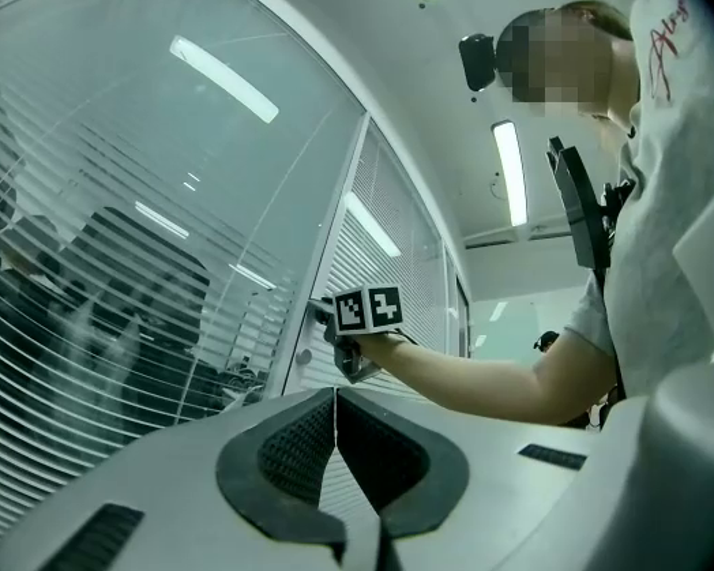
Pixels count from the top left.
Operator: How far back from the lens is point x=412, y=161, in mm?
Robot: 1487 millimetres
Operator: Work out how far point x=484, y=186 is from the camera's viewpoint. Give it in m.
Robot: 2.589 metres
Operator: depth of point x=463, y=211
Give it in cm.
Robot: 303.8 centimetres
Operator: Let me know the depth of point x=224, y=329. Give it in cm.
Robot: 29.6 centimetres
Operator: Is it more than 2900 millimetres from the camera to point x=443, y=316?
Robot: No
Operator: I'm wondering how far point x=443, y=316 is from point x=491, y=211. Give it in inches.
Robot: 102.7 inches
